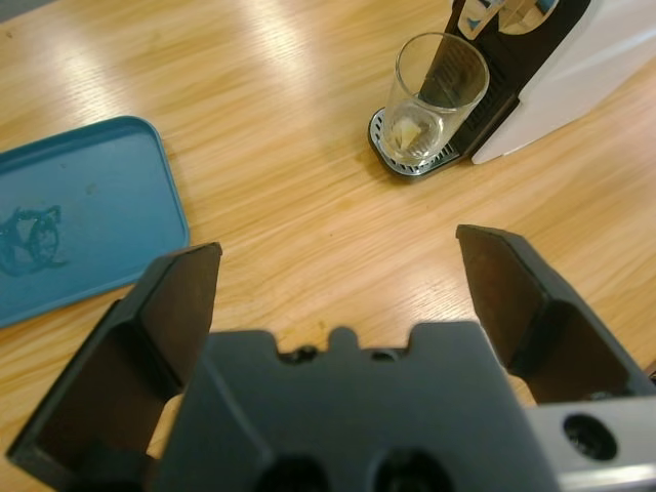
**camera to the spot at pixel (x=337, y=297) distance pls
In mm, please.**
The depth is 296mm.

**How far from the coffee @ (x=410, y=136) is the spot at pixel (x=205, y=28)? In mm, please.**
I get 285mm.

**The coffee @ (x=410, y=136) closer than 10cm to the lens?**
No

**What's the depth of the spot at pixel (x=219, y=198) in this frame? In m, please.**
Depth: 0.307m.

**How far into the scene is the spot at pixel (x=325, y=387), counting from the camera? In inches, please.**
I'd say 1.9in.

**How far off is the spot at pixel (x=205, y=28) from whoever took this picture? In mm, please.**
The camera is 349mm from the spot at pixel (x=205, y=28).

